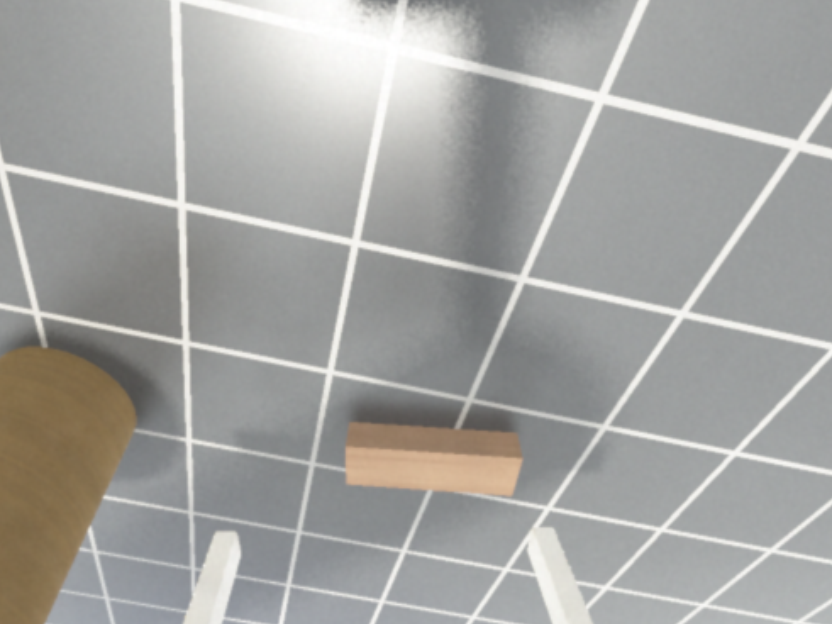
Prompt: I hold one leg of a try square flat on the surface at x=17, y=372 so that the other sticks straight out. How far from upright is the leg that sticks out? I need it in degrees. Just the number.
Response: 84

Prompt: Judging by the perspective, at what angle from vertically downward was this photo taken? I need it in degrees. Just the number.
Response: 33

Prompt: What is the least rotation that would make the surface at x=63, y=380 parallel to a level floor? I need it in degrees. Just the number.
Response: 84

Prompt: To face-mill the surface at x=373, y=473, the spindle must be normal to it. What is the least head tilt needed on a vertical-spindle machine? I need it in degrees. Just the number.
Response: 0

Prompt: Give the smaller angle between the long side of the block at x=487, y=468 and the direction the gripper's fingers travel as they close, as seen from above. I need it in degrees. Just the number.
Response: 2

